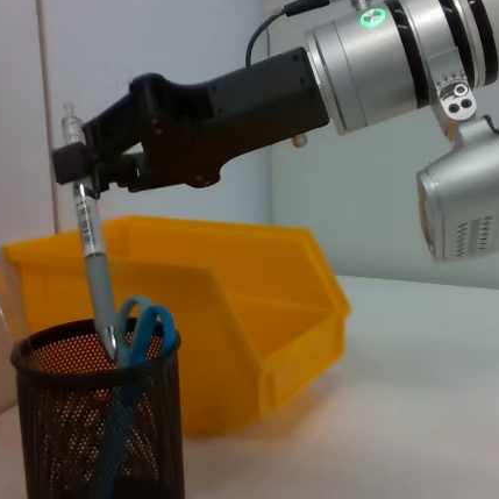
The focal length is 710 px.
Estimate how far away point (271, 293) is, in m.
0.571
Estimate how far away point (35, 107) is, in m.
0.536
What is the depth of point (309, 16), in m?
0.865
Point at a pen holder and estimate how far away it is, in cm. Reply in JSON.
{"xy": [91, 412], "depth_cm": 32.9}
